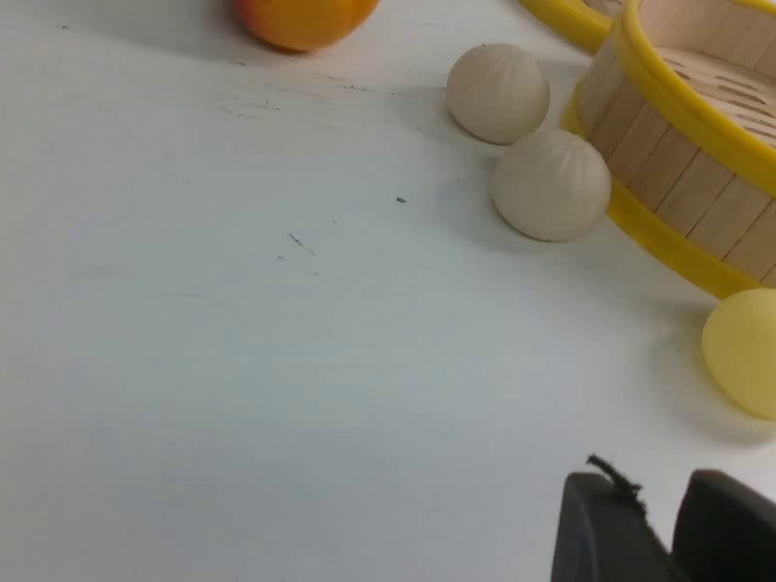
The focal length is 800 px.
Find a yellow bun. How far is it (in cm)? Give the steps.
Pixel: (772, 353)
Edges: (772, 289), (772, 420)
Size in the image = 420 − 289 = 131 px
Physical size ≈ 5.1 cm
Distance from the camera = focal length × physical size ÷ size in the image = 800 × 5.1 ÷ 131 = 31.1 cm
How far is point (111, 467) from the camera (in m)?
0.221
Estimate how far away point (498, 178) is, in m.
0.355
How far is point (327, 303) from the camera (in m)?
0.290
